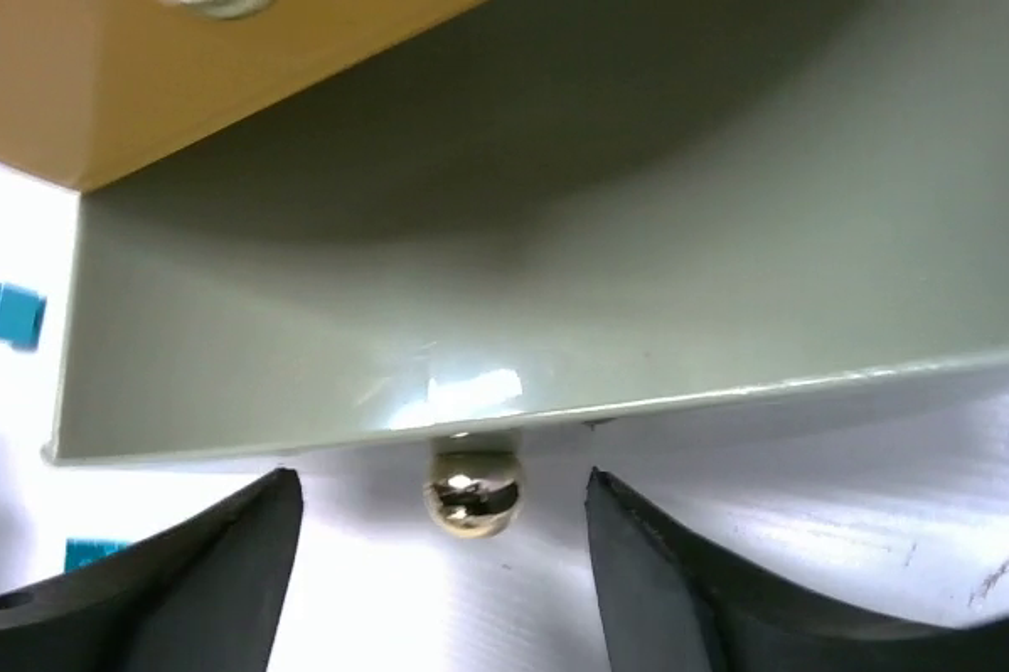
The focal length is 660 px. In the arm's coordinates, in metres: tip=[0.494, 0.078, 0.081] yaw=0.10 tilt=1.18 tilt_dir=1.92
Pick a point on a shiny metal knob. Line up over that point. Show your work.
Shiny metal knob: pixel (472, 487)
Going straight down, the gripper lands at: (442, 487)
Error right in the picture ≈ 0.010 m
Error up in the picture ≈ -0.001 m
Picture right, in the arm's axes = (cos(yaw), sin(yaw)) = (cos(0.10), sin(0.10)) = (0.995, 0.100)
Picture up, in the arm's axes = (-sin(yaw), cos(yaw)) = (-0.100, 0.995)
Move = error right × picture right + error up × picture up = 0.010 × (0.995, 0.100) + (-0.001) × (-0.100, 0.995) = (0.010, 0.000) m
Goal = tip + move = (0.494, 0.078) + (0.010, 0.000) = (0.504, 0.078) m
Distance to move = √(0.010² + 0.000²) = 0.010 m
Lined up before moving (within 0.02 m)? 0.010 < 0.02, so yes
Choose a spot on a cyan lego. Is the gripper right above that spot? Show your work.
Cyan lego: pixel (7, 312)
Going straight down, the gripper lands at: (442, 487)
Error right in the picture ≈ -0.317 m
Error up in the picture ≈ 0.117 m
Picture right, in the arm's axes = (cos(yaw), sin(yaw)) = (cos(0.10), sin(0.10)) = (0.995, 0.100)
Picture up, in the arm's axes = (-sin(yaw), cos(yaw)) = (-0.100, 0.995)
Move = error right × picture right + error up × picture up = -0.317 × (0.995, 0.100) + 0.117 × (-0.100, 0.995) = (-0.327, 0.085) m
Goal = tip + move = (0.494, 0.078) + (-0.327, 0.085) = (0.167, 0.163) m
Distance to move = √((-0.327)² + 0.085²) = 0.338 m
Lined up (within 0.02 m)? 0.338 ≥ 0.02, so no
